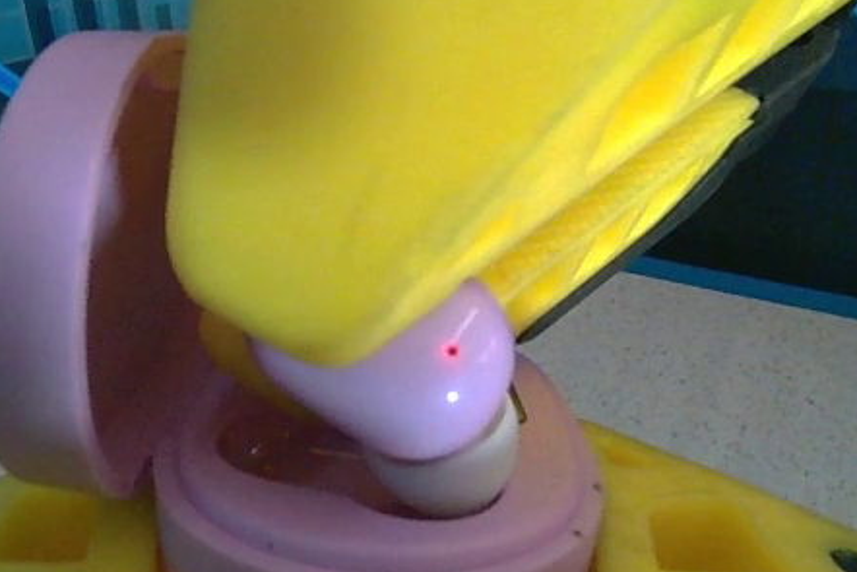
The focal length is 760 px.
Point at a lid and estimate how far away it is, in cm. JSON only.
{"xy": [39, 287], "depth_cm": 4.6}
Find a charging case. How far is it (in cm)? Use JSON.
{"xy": [367, 549], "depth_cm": 4.9}
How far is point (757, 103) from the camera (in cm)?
8.3
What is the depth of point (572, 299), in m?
0.087
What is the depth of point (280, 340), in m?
0.047
